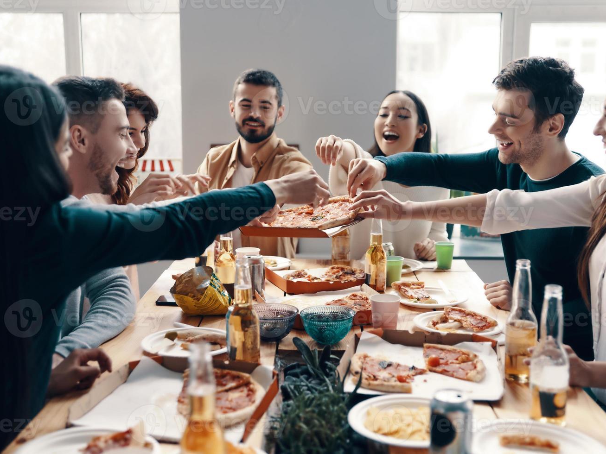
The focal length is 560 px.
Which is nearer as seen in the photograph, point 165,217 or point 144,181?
point 165,217

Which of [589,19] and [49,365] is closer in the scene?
[49,365]

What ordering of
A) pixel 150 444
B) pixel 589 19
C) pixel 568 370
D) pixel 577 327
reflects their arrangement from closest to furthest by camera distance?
1. pixel 150 444
2. pixel 568 370
3. pixel 577 327
4. pixel 589 19

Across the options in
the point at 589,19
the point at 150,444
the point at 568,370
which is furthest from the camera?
the point at 589,19

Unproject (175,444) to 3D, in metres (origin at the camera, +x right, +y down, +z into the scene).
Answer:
(-0.25, 0.42, 1.10)

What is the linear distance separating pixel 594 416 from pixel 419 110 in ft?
8.78

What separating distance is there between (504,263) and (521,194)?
2.71 m

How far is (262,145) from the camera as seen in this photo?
3.89m

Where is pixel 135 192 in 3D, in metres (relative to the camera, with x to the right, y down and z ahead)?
(-0.76, -0.16, 2.54)

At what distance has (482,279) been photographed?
4530 mm

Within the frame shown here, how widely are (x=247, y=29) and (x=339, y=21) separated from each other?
2.24 feet

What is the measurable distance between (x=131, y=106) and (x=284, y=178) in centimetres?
163

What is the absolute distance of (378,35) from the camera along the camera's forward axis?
4177 mm

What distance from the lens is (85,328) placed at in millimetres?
1672

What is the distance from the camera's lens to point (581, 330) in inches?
84.9

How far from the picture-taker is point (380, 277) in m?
2.26

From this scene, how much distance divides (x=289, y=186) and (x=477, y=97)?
322cm

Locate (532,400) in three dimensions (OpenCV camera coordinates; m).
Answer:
(0.48, 0.36, 1.18)

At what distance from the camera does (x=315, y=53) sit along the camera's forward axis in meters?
4.19

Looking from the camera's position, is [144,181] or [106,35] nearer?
[144,181]

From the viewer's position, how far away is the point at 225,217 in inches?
56.1

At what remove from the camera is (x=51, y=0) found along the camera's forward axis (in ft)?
14.6

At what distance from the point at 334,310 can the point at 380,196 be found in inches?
25.4
